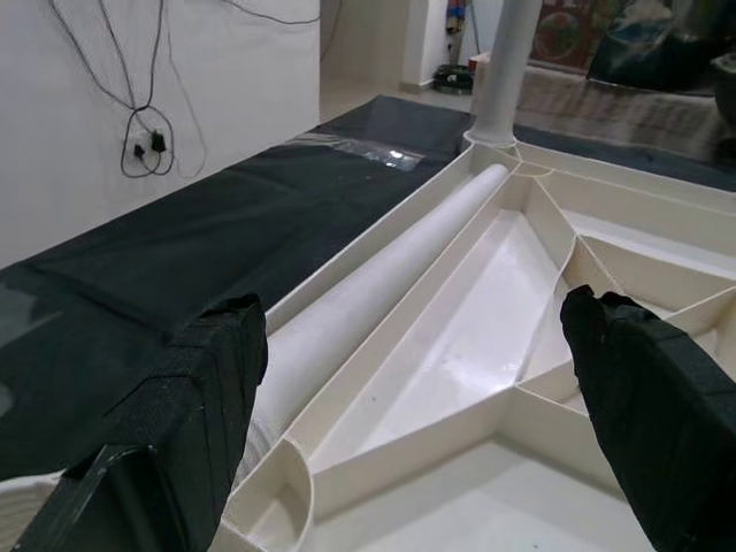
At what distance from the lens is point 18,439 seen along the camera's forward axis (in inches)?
8.36

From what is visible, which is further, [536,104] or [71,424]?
[536,104]

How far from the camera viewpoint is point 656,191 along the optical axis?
1.297 feet

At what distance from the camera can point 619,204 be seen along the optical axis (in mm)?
396

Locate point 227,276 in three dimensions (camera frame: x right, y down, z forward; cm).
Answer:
(-9.7, 0.3, 32.4)

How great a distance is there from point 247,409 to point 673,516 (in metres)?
0.072

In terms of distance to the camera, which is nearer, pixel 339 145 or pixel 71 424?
pixel 71 424

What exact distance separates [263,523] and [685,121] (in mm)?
996

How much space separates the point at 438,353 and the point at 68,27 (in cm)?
124.9

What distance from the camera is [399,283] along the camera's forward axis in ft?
0.918

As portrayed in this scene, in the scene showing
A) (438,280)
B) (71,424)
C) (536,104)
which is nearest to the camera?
(71,424)

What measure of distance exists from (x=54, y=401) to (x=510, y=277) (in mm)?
275

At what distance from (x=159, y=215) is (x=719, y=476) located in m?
0.407

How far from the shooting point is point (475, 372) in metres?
0.250

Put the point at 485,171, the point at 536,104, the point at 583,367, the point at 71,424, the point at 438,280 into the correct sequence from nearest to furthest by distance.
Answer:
the point at 583,367 < the point at 71,424 < the point at 438,280 < the point at 485,171 < the point at 536,104

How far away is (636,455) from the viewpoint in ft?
0.251

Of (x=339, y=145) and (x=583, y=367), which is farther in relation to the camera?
(x=339, y=145)

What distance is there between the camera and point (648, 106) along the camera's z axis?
0.874 m

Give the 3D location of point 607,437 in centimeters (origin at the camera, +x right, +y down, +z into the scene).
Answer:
(4.4, 3.0, 8.5)

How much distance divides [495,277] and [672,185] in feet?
0.640

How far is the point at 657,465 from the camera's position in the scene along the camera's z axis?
0.071 metres

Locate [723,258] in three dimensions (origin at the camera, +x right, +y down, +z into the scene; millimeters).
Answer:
(274, -11, 357)

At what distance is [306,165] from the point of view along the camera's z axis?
1.647 feet
